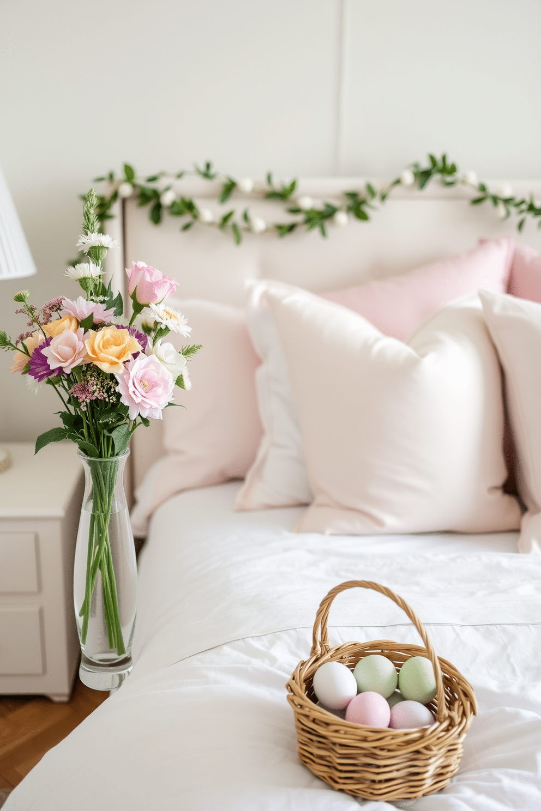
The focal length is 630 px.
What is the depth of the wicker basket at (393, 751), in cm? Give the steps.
Edge pixels: (375, 582), (375, 800)
Physical size ≈ 21.2 cm
Size in the image = 800 − 582 = 218 px
Depth = focal length × physical size / size in the image = 630 × 21.2 / 218 = 61.3 cm
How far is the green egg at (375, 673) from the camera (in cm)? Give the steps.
Edge pixels: (354, 676), (398, 676)
Physical size ≈ 4.9 cm
Size in the image = 398 − 354 = 44 px
Depth = focal length × physical size / size in the image = 630 × 4.9 / 44 = 70.2 cm
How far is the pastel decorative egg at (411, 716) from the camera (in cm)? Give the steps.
Edge pixels: (389, 723), (434, 720)
Physical size ≈ 4.7 cm
Size in the image = √((434 − 389)² + (723 − 720)²) = 45 px
Depth = focal length × physical size / size in the image = 630 × 4.7 / 45 = 65.8 cm
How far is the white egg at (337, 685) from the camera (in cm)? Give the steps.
Edge pixels: (335, 661), (335, 709)
Physical size ≈ 5.1 cm
Size in the image = 709 − 661 = 48 px
Depth = focal length × physical size / size in the image = 630 × 5.1 / 48 = 66.9 cm
